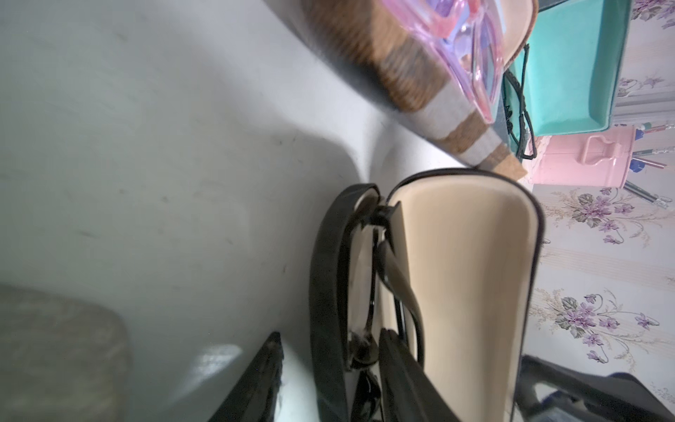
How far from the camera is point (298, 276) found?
0.09 m

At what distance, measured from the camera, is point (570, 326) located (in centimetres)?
47.4

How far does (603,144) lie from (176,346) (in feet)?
1.80

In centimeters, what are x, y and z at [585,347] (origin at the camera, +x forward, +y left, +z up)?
(45.3, -48.3, -25.1)

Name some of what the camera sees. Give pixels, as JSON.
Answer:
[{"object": "lid", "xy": [464, 277]}]

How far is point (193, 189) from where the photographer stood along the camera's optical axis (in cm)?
6.7

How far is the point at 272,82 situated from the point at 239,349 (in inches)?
3.35

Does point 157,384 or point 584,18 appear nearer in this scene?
point 157,384

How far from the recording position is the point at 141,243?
0.06m

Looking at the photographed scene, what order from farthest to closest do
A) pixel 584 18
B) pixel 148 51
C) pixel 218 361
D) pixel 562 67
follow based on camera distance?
1. pixel 562 67
2. pixel 584 18
3. pixel 218 361
4. pixel 148 51

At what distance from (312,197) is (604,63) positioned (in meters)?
0.32

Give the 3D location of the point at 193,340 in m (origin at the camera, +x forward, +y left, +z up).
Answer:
(0.072, 0.043, -0.038)

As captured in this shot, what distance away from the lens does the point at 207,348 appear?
0.246 feet

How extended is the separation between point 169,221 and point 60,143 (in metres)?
0.03

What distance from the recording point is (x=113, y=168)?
0.06 metres

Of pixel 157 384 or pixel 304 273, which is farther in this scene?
pixel 304 273

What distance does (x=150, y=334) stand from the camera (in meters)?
0.07

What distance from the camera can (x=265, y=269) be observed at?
85mm
